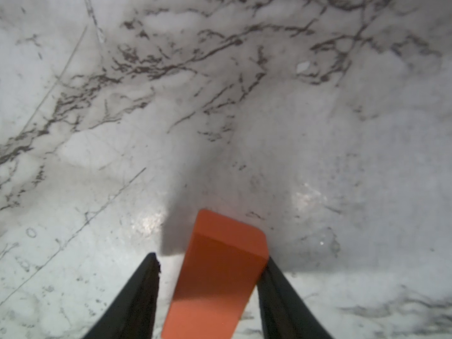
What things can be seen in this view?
An orange block, dark gripper fingers, a marbled surface
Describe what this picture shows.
Two dark gripper fingers are on either side of an orange block over a white surface with dark marble-like veins.
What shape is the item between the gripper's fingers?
It is a rectangular block with straight edges.
